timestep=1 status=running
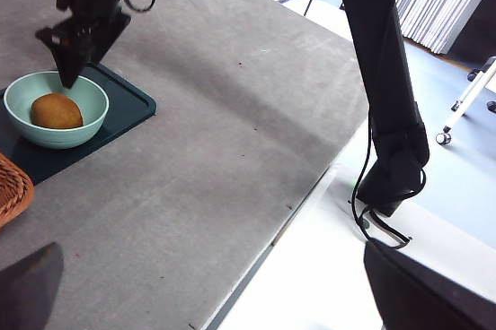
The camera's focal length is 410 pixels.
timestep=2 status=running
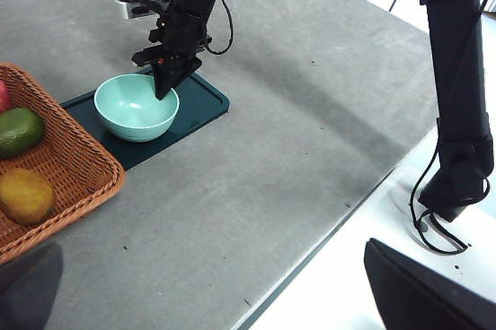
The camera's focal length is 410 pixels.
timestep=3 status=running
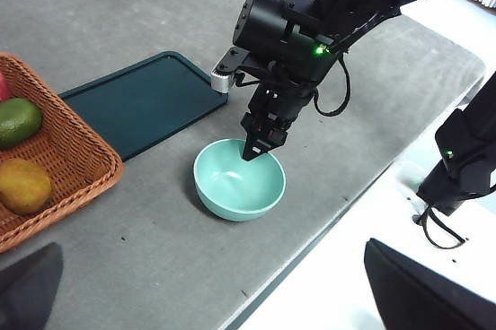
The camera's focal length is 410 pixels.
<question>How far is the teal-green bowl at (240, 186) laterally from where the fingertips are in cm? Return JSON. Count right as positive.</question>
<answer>{"right_cm": 3.4}</answer>
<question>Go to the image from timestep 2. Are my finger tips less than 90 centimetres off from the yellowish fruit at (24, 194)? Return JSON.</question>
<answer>{"value": true}</answer>
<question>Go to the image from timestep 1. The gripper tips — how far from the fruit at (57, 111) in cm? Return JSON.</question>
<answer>{"value_cm": 44.3}</answer>
